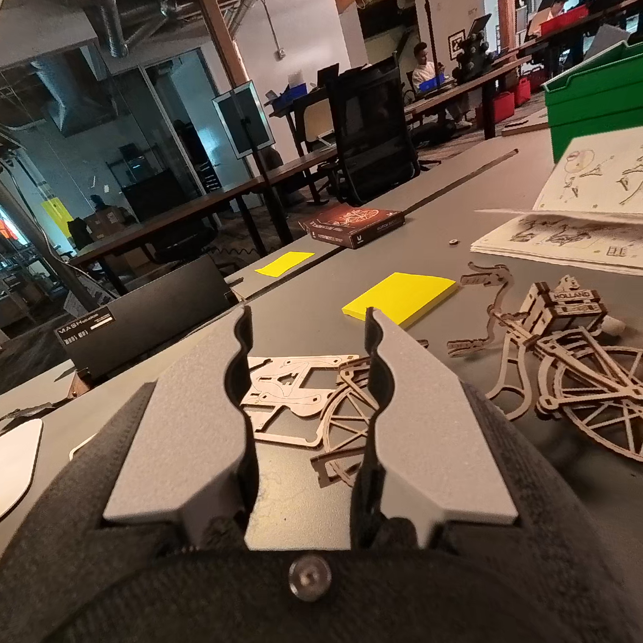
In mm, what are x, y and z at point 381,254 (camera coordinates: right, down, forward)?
(77, -86, 455)

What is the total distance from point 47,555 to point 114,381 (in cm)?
41.1

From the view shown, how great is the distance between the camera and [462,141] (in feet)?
15.311

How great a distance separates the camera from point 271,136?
2002 millimetres

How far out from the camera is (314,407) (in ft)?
0.786

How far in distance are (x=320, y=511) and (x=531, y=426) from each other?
4.65 inches

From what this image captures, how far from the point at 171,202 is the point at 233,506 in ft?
10.892

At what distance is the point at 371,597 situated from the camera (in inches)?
1.79

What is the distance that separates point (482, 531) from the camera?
0.058m

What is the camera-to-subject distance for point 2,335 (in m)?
4.217

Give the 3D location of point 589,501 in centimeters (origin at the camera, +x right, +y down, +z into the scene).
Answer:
(11.0, 7.5, 13.8)

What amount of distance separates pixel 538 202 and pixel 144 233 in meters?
2.163

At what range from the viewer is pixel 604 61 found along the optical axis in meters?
0.524

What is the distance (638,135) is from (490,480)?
413 mm

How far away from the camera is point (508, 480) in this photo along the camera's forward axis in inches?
2.64

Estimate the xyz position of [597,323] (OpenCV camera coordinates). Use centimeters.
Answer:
(14.6, 0.2, 18.6)

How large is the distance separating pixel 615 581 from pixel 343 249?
49.8 centimetres

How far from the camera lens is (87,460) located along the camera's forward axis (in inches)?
2.69
